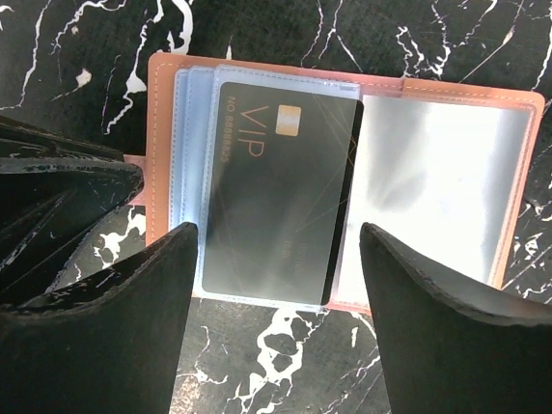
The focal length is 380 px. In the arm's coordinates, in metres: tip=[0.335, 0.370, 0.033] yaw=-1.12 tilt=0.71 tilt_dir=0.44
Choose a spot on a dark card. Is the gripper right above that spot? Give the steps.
Dark card: at (286, 143)
Going straight down, the gripper lands at: (280, 232)
Error right in the image ≈ 0.002 m
Error up in the image ≈ 0.037 m
Image right, in the arm's axes = (cos(yaw), sin(yaw)) = (cos(-1.12), sin(-1.12)) = (0.436, -0.900)
Image up, in the arm's axes = (-sin(yaw), cos(yaw)) = (0.900, 0.436)
Move = error right · image right + error up · image up = 0.002 · (0.436, -0.900) + 0.037 · (0.900, 0.436) = (0.034, 0.014) m
Goal = tip + move = (0.335, 0.370) + (0.034, 0.014) = (0.369, 0.384) m
Length of the move = √(0.034² + 0.014²) = 0.037 m
Lined up (within 0.02 m)? 0.037 ≥ 0.02, so no
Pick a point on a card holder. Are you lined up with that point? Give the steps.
Card holder: at (398, 97)
Going straight down, the gripper lands at: (280, 232)
Error right in the image ≈ 0.047 m
Error up in the image ≈ 0.053 m
Image right, in the arm's axes = (cos(yaw), sin(yaw)) = (cos(-1.12), sin(-1.12)) = (0.436, -0.900)
Image up, in the arm's axes = (-sin(yaw), cos(yaw)) = (0.900, 0.436)
Move = error right · image right + error up · image up = 0.047 · (0.436, -0.900) + 0.053 · (0.900, 0.436) = (0.068, -0.019) m
Goal = tip + move = (0.335, 0.370) + (0.068, -0.019) = (0.403, 0.351) m
Length of the move = √(0.068² + (-0.019)²) = 0.071 m
Lined up (within 0.02 m)? 0.071 ≥ 0.02, so no
